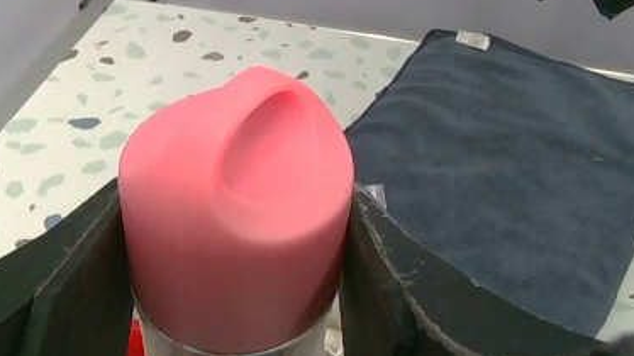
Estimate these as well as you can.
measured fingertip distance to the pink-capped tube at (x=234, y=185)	0.05 metres.
